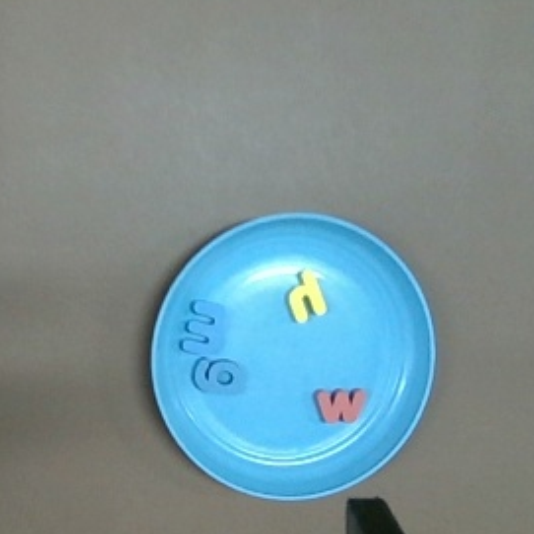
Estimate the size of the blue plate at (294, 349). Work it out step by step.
Physical size ≈ 19.7 cm
Opposite edges: (293, 215), (293, 499)
Apparent size = 499 - 215 = 284 px
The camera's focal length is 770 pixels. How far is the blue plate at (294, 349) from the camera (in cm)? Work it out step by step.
Distance = focal length · physical size / apparent size = 770 · 19.7 / 284 = 53.4 cm
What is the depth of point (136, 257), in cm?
53.1
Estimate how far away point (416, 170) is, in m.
0.548
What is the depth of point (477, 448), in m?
0.562
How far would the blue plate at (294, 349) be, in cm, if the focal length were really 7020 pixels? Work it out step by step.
Distance = focal length · physical size / apparent size = 7020 · 19.7 / 284 = 487.0 cm
